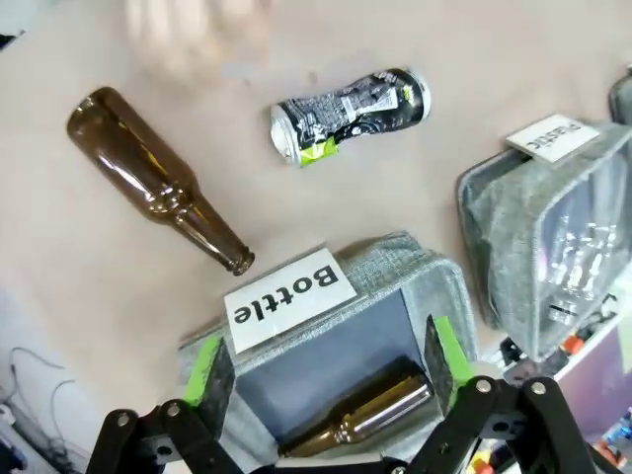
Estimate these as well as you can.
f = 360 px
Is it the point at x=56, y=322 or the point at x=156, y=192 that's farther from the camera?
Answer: The point at x=56, y=322.
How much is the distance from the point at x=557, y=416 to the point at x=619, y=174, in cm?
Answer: ~51.2 centimetres.
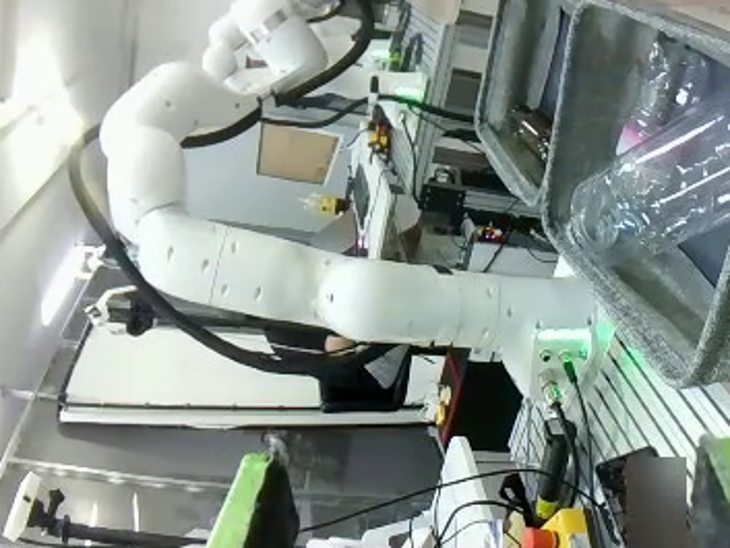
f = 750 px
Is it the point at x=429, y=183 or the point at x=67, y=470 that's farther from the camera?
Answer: The point at x=67, y=470.
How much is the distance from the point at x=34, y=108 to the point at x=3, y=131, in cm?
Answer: ~37.7 centimetres.
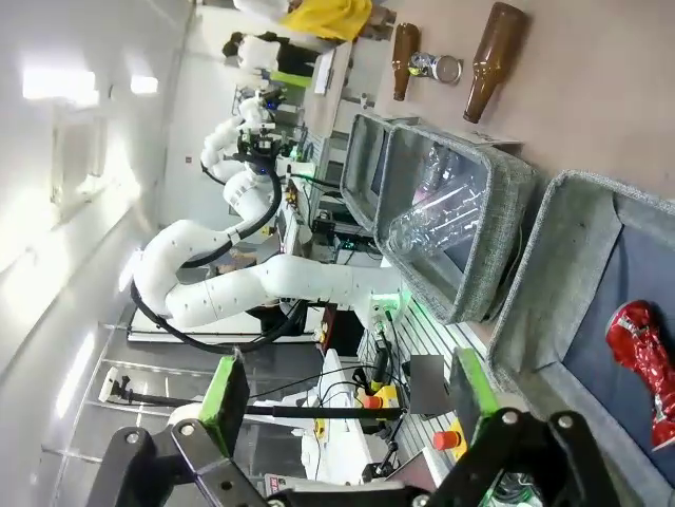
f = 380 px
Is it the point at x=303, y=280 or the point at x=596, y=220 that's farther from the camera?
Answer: The point at x=303, y=280.
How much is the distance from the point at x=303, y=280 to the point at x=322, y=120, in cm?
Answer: ~170.4 centimetres.
